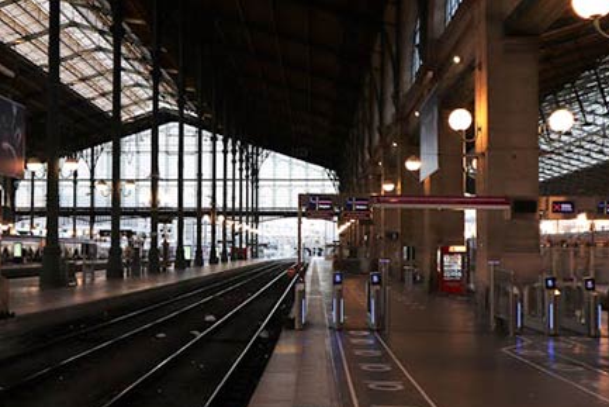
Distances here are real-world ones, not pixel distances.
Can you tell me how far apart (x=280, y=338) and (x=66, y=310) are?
7.09m

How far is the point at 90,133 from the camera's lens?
69556mm

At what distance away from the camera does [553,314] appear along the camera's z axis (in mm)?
14526

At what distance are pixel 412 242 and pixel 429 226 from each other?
24.3 ft

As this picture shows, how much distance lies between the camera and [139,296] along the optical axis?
2466 cm

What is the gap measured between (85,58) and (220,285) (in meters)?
25.5

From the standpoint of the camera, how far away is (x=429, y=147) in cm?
2299

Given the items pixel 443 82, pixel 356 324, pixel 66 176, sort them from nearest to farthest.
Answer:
1. pixel 356 324
2. pixel 443 82
3. pixel 66 176

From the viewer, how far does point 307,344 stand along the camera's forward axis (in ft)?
41.8

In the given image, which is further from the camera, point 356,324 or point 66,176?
point 66,176

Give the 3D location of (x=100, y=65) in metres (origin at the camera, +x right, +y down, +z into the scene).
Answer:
(-16.39, -11.07, 56.09)

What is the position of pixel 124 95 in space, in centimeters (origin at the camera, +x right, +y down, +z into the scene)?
(-1709, -1027, 6626)

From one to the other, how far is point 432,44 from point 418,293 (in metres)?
9.46

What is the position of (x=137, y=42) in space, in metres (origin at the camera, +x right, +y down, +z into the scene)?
(-11.37, -10.88, 47.61)

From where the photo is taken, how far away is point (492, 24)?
17915 millimetres

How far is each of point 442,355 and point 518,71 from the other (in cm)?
917

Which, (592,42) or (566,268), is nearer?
(566,268)

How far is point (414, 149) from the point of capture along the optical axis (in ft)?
113

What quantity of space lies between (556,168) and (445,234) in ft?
126

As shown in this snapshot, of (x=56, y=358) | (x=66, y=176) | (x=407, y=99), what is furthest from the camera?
(x=66, y=176)

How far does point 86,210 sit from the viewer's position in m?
78.5

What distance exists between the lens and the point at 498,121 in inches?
705

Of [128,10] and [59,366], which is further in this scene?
[128,10]
